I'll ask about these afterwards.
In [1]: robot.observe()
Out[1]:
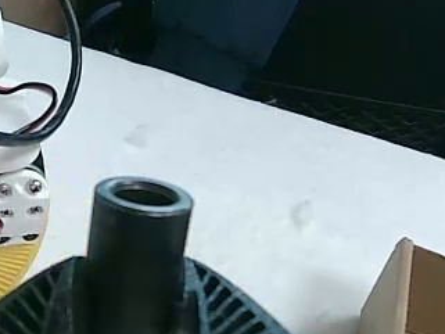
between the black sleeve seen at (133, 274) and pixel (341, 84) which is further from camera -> pixel (341, 84)
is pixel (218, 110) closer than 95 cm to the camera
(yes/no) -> yes
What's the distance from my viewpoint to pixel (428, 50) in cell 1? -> 60.2 cm
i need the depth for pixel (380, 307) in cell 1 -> 27.7 cm
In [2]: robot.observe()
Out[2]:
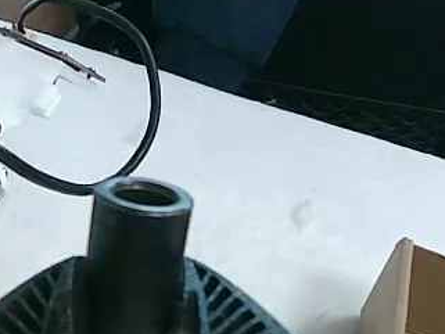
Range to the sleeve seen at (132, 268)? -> 11.1 cm
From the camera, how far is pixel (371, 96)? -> 63.9 cm
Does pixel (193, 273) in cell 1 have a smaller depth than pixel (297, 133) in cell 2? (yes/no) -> yes
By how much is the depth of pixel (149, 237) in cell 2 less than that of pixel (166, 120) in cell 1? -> 32.2 cm
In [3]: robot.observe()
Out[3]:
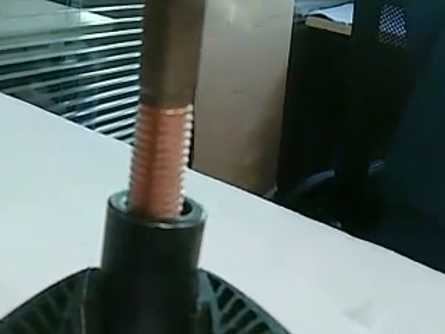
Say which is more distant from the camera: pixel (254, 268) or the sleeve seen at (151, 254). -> pixel (254, 268)
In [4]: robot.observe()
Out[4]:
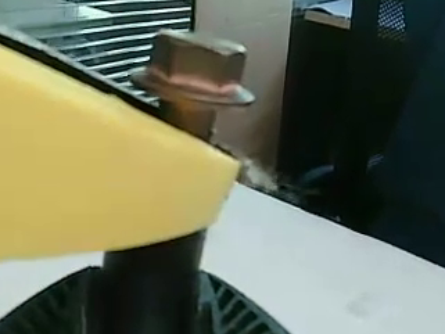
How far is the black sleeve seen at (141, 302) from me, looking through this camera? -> 11.8 cm
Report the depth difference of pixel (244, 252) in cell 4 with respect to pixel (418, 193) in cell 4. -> -8.9 cm
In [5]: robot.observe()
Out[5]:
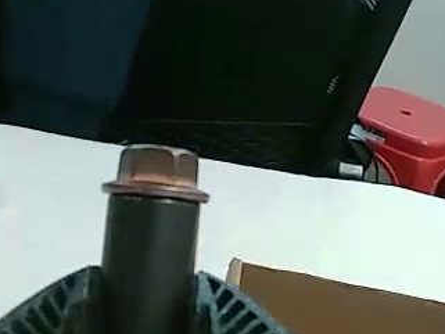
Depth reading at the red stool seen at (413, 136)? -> 136.1 cm
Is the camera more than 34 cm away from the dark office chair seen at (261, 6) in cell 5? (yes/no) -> yes
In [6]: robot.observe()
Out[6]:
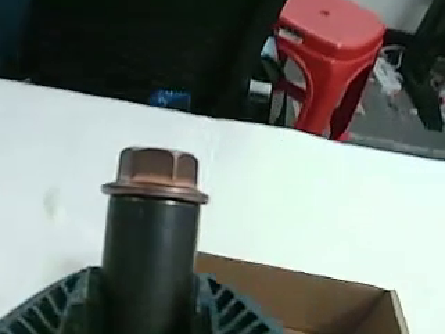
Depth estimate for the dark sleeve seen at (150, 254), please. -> 11.9 cm
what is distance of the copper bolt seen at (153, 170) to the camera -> 12.2 cm
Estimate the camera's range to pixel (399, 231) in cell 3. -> 54.8 cm
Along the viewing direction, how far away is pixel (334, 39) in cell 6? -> 133.8 cm
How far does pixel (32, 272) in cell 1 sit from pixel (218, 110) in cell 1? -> 21.3 cm
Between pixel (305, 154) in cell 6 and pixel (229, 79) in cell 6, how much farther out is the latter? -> 20.6 cm
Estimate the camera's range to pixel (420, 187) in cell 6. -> 53.3 cm
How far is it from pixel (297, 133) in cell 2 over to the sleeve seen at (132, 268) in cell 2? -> 35.5 cm
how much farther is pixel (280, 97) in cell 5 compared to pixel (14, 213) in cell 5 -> 25.5 cm
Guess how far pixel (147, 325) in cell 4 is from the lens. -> 11.9 cm
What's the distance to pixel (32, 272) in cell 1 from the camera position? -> 28.6 cm
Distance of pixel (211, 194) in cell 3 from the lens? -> 51.7 cm
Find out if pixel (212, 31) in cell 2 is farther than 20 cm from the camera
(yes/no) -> yes
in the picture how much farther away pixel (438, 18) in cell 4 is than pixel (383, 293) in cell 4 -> 8.7 cm
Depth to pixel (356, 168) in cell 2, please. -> 43.5 cm
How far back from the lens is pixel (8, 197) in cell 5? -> 42.9 cm
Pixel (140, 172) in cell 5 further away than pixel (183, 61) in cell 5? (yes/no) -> no
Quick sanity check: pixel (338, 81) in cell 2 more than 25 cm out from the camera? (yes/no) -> yes
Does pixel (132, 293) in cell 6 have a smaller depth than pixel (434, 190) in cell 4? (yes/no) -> yes
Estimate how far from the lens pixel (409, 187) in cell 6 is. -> 52.9 cm
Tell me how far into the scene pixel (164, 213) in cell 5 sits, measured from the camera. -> 12.0 cm
